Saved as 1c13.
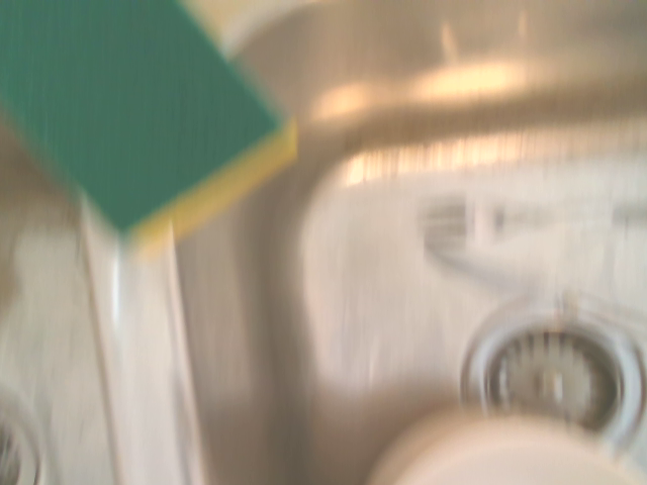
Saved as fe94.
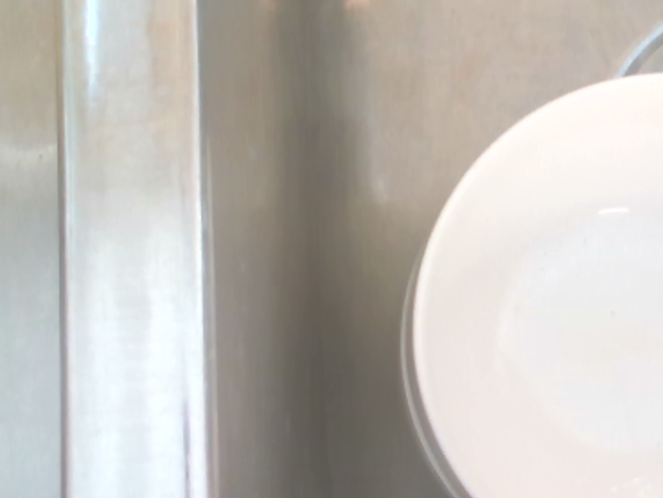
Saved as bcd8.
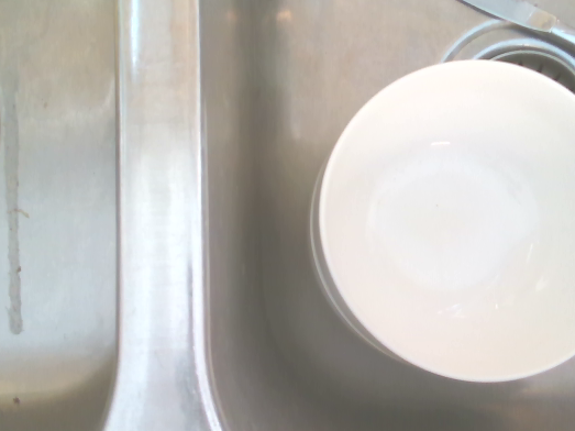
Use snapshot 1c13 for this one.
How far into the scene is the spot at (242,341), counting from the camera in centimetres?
38.4cm
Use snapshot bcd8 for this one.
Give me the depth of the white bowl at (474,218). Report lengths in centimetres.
35.1cm
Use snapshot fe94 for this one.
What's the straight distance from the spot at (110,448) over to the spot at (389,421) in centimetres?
20.5cm
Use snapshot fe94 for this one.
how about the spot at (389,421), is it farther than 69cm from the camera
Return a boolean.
false
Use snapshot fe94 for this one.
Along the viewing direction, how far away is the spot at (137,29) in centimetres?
22.0cm
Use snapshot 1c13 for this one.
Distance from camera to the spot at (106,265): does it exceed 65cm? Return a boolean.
false
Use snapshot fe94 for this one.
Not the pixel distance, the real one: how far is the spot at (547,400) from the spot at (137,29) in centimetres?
18.2cm
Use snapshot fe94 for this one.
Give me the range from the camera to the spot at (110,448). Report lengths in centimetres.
20.9cm
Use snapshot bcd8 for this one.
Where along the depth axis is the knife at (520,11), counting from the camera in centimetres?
41.5cm
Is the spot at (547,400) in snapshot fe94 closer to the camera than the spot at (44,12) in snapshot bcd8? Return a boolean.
true
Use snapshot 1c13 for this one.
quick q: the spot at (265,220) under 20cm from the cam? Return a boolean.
false
